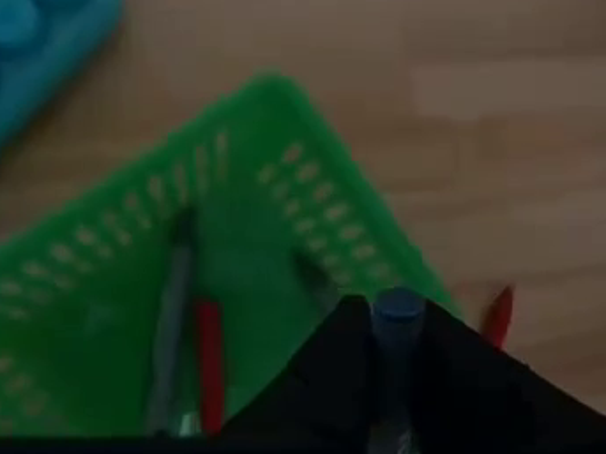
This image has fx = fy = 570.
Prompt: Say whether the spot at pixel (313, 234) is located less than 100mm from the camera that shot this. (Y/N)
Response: N.

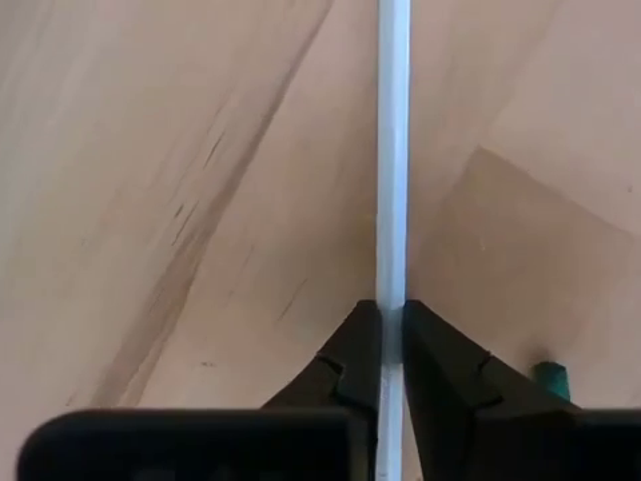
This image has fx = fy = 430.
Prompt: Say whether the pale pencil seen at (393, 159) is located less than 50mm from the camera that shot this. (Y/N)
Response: N.

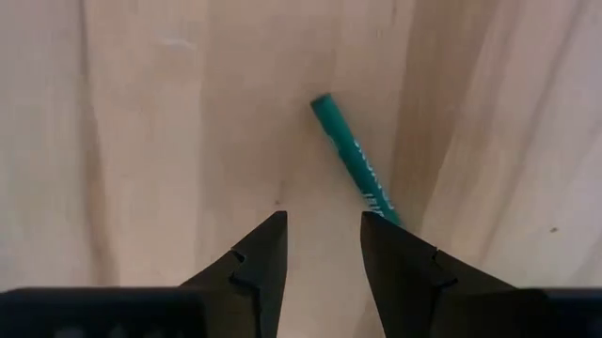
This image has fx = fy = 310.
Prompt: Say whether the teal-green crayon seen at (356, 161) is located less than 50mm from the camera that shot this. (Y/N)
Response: N.

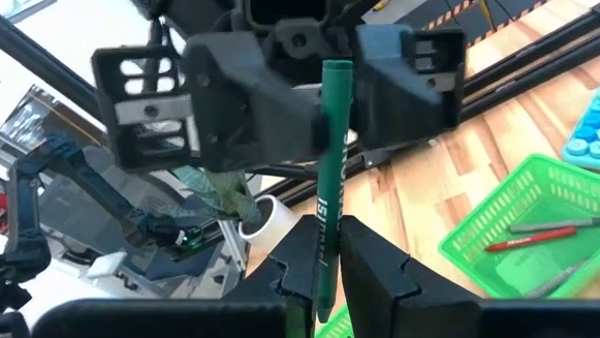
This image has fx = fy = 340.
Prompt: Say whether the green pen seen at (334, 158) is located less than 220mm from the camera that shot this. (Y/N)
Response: Y.

